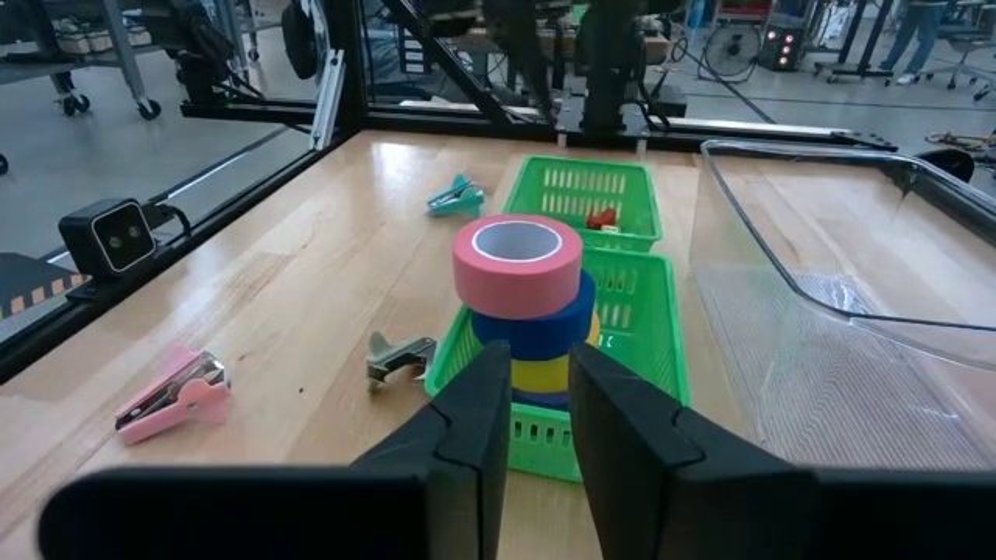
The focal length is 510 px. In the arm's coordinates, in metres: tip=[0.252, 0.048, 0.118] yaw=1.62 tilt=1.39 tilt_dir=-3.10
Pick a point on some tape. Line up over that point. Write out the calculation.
Tape: at (523, 304)
Spot straight below the gripper: below the image
Gap right in the image: about 0.002 m
Gap up in the image: about 0.098 m
Image right, in the arm's axes = (cos(yaw), sin(yaw)) = (cos(1.62), sin(1.62)) = (-0.049, 0.999)
Image up, in the arm's axes = (-sin(yaw), cos(yaw)) = (-0.999, -0.049)
Move = gap right * image right + gap up * image up = 0.002 * (-0.049, 0.999) + 0.098 * (-0.999, -0.049) = (-0.098, -0.003) m
New position = tip + move = (0.252, 0.048) + (-0.098, -0.003) = (0.154, 0.045) m
Distance to move = sqrt((-0.098)^2 + (-0.003)^2) = 0.098 m
Lined up before the move (within 0.02 m)? 0.098 >= 0.02, so no
